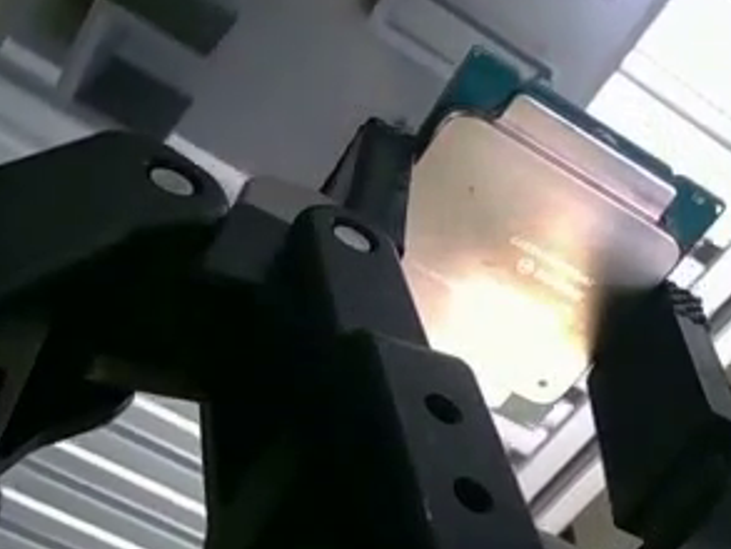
Is the distance from the camera to the point at (377, 225) greater than the distance to the point at (193, 475)? Answer yes or no.
Answer: No
Could you work out the distance between the point at (377, 225) and the point at (193, 240)?
Answer: 2.1 centimeters
How much is the distance from the point at (562, 13) to the point at (230, 106)?
Answer: 11.1 centimeters
